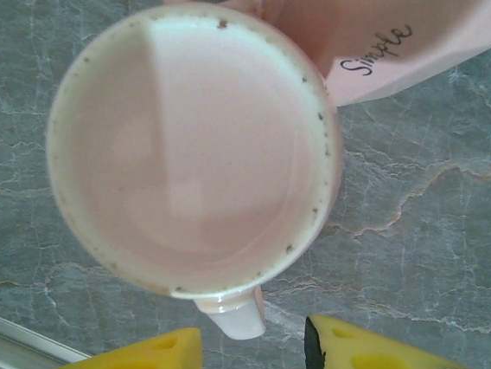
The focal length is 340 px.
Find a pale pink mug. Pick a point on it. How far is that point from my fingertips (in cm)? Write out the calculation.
Where the fingertips would meet: pixel (252, 334), depth ≈ 9.4 cm
Pale pink mug: pixel (193, 156), depth ≈ 6.1 cm
Forward = object depth - fingertip depth = 6.1 - 9.4 = -3.3 cm
Right of the fingertips ≈ -1.1 cm
Down from the fingertips ≈ -4.4 cm
Total distance = √(forward² + right² + down²) = √((-3.3)² + (-1.1)² + (-4.4)²) = 5.6 cm
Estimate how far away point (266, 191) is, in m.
0.062
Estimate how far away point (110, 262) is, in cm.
6.2
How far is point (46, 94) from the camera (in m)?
0.156
